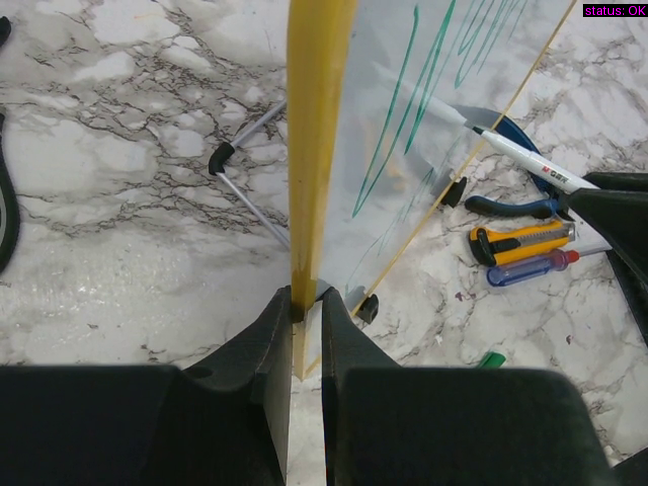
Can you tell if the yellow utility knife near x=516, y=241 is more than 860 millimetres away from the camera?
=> no
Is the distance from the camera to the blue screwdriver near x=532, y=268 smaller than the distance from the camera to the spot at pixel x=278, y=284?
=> no
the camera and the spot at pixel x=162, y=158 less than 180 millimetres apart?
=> no
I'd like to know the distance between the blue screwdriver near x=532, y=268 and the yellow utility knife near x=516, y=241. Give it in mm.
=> 35
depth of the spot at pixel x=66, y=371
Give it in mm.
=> 34
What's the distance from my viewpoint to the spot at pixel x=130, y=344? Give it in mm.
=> 251
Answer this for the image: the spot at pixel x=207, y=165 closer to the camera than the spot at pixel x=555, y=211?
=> yes
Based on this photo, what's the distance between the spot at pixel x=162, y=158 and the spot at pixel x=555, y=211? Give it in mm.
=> 381
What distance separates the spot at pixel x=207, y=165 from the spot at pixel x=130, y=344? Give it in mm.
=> 133
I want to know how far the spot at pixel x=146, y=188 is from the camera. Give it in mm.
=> 270
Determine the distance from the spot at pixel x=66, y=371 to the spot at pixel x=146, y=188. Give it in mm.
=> 262
